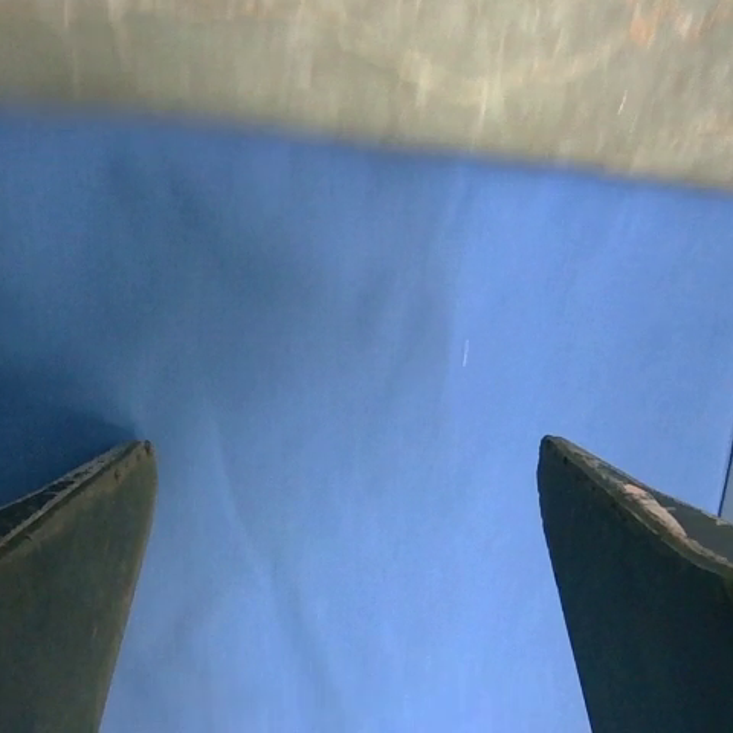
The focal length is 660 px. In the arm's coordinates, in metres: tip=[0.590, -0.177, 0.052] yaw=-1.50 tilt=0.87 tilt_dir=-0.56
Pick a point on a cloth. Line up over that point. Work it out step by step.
Cloth: at (339, 313)
Spot straight below the gripper: (291, 424)
Gap right in the picture ~ 0.015 m
Gap up in the picture ~ 0.027 m
Picture right, in the arm's axes = (cos(yaw), sin(yaw)) = (cos(-1.50), sin(-1.50)) = (0.071, -0.997)
Picture up, in the arm's axes = (-sin(yaw), cos(yaw)) = (0.997, 0.071)
Move = gap right * picture right + gap up * picture up = 0.015 * (0.071, -0.997) + 0.027 * (0.997, 0.071) = (0.028, -0.013) m
New position = tip + move = (0.590, -0.177) + (0.028, -0.013) = (0.618, -0.190) m
Length of the move = sqrt(0.028**2 + (-0.013)**2) = 0.031 m
Lined up already (within 0.02 m)? 0.031 >= 0.02, so no
